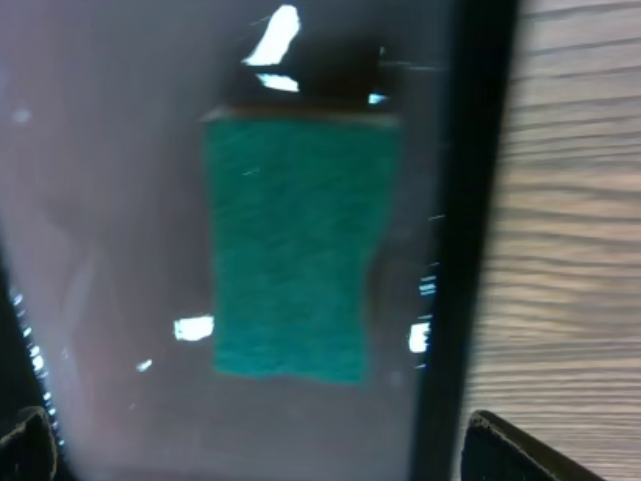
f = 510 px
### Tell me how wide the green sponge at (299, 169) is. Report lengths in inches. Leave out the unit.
2.4

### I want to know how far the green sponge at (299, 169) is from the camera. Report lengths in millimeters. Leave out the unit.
178

